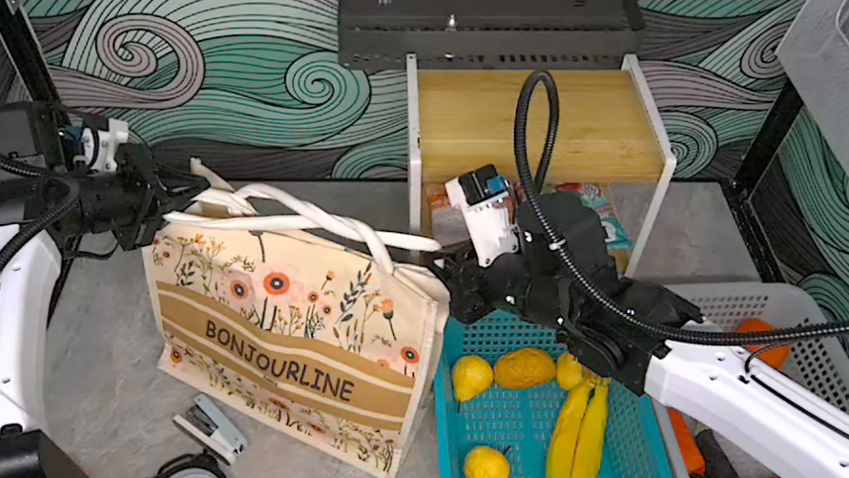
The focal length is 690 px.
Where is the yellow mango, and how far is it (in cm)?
(515, 369), 94.1 cm
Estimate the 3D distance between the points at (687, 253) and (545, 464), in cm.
47.5
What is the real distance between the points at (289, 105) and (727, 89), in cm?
72.0
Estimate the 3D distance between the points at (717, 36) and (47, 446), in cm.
104.6
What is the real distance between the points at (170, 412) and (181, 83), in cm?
52.1
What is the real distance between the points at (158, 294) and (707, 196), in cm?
93.9
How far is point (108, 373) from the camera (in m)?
0.99
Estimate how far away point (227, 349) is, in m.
0.86
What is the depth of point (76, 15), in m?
1.03
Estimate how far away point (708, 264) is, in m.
1.13
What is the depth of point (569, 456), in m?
0.88
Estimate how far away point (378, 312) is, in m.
0.77
